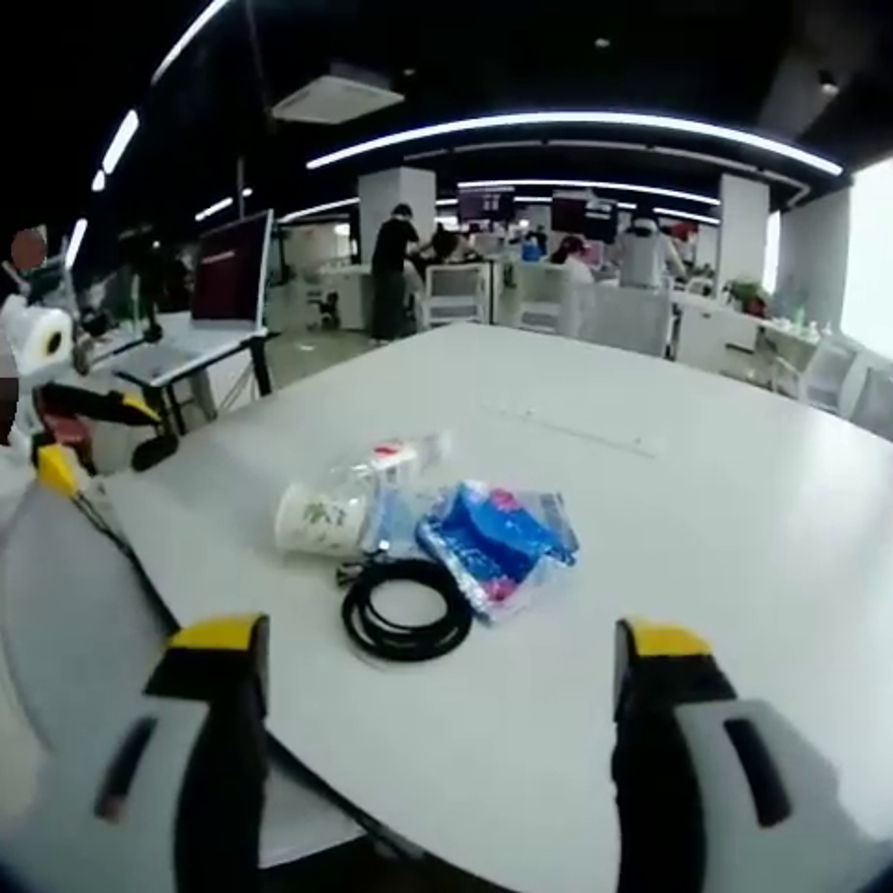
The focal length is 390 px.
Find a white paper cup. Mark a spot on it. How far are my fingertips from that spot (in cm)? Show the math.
Where the fingertips would meet: pixel (468, 610), depth ≈ 12.8 cm
White paper cup: pixel (317, 521), depth ≈ 35.8 cm
Ahead = object depth − fingertip depth = 35.8 − 12.8 = 23.0 cm
Right of the fingertips ≈ -12.5 cm
Down from the fingertips ≈ 1.2 cm
Total distance = √(ahead² + right² + down²) = √(23.0² + (-12.5)² + 1.2²) = 26.2 cm
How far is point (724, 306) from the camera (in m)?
2.554
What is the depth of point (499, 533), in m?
0.360
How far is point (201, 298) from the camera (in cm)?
77.0
